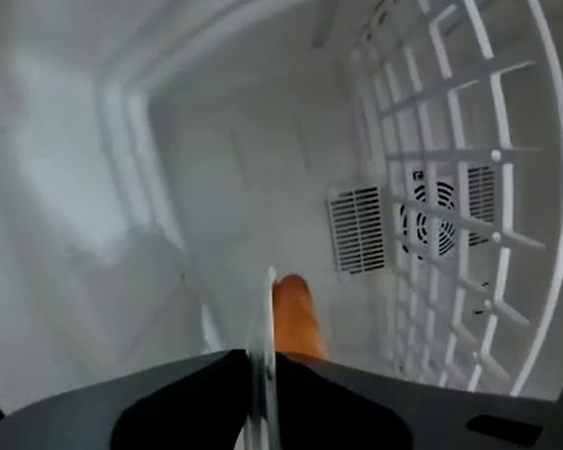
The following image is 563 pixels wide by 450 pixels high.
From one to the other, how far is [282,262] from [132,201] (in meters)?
0.15

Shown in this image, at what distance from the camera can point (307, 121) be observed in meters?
0.20

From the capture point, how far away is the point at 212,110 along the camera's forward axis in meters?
0.20

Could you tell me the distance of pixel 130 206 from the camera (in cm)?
16.4

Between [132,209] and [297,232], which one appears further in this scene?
[297,232]

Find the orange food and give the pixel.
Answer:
[293,316]

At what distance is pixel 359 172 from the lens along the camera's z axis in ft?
0.70

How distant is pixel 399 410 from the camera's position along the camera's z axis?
47 millimetres

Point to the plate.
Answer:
[260,441]

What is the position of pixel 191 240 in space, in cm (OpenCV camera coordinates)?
(-8.9, 1.5, 21.9)

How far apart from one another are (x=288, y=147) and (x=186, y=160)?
9.5cm

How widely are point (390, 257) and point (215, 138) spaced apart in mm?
207

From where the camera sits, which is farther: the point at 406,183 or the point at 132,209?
the point at 406,183

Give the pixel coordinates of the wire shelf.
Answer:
[458, 186]

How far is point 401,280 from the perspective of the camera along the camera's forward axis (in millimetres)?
236

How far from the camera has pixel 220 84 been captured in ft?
0.62

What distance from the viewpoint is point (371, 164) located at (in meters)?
0.21

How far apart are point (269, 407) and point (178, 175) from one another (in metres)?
0.20

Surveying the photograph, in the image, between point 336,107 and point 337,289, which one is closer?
point 336,107

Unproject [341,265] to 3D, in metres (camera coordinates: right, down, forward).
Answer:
(0.060, 0.040, 0.230)
